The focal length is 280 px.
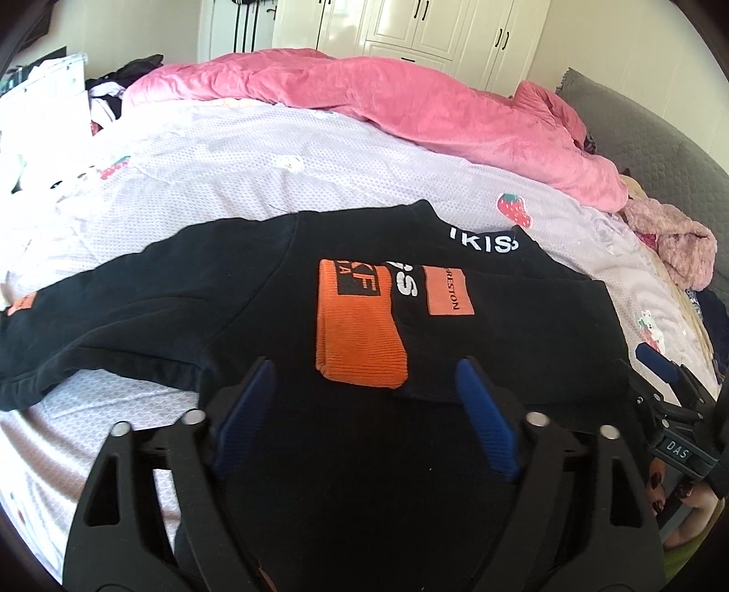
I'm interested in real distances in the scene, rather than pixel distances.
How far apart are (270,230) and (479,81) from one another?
283.2cm

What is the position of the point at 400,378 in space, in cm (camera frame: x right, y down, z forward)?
(2.2, 5.2, 15.9)

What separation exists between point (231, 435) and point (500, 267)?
267mm

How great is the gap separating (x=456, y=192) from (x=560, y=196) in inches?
11.44

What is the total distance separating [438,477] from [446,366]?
0.073m

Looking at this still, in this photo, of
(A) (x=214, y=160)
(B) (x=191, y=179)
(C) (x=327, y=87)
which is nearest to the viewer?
(B) (x=191, y=179)

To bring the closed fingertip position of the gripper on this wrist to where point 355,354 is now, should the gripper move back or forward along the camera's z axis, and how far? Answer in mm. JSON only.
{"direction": "forward", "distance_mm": 29}

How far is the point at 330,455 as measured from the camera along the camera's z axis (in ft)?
0.406

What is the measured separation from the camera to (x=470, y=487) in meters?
0.123

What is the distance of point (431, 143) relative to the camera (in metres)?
0.417

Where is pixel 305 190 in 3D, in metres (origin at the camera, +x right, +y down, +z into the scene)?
(-0.062, -0.105, 0.280)

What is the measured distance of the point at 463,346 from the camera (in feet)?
0.614

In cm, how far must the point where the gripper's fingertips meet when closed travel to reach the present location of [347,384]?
2.9

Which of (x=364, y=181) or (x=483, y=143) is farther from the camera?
(x=483, y=143)

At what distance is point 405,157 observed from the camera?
0.377 meters

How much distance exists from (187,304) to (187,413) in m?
0.103

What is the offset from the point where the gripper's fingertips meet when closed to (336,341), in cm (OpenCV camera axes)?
(-1.6, -0.5, 3.2)

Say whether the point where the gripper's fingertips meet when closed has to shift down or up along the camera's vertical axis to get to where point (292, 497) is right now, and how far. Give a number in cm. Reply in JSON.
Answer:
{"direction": "down", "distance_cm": 6.5}

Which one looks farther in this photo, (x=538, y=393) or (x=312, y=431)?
(x=538, y=393)

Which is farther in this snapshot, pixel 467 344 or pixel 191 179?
pixel 191 179

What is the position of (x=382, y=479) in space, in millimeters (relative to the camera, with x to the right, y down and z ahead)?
(9, 98, 121)

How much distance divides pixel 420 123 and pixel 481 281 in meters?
0.336

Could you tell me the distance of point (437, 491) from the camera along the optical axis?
0.120m

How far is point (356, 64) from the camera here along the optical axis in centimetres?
43.8

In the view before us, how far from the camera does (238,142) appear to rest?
31.8cm

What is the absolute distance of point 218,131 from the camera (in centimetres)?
33.6

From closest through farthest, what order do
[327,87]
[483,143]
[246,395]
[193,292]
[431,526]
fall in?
[246,395] < [431,526] < [193,292] < [483,143] < [327,87]
